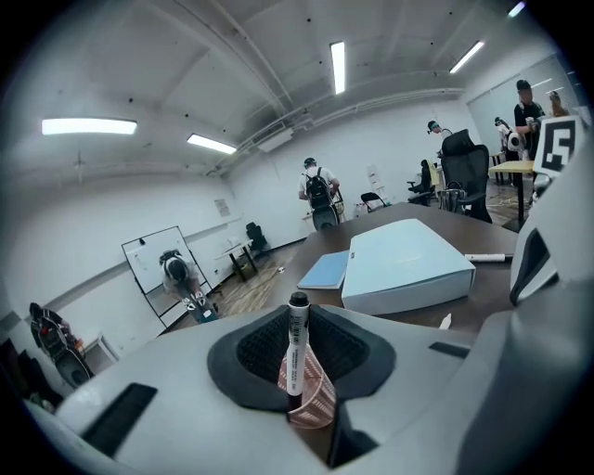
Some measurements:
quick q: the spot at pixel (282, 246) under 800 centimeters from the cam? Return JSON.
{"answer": true}
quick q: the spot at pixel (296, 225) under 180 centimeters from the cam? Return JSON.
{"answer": false}
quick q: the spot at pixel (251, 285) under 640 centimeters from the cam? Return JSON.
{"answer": true}
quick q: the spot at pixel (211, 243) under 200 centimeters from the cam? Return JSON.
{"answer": false}
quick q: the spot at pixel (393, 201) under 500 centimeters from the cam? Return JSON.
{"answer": true}
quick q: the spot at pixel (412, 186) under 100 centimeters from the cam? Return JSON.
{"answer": false}
